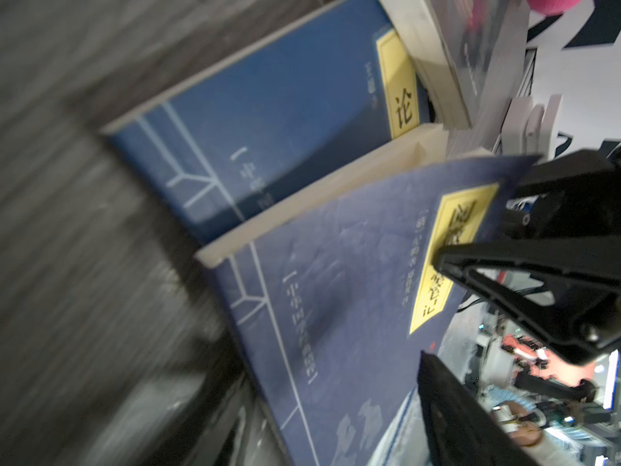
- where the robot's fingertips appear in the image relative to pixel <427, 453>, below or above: above
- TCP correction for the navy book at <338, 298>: 0.002 m right, 0.026 m up
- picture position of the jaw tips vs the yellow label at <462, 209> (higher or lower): lower
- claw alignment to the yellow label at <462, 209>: 0.057 m right, 0.041 m up
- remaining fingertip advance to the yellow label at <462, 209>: 0.044 m
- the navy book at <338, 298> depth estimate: 0.091 m
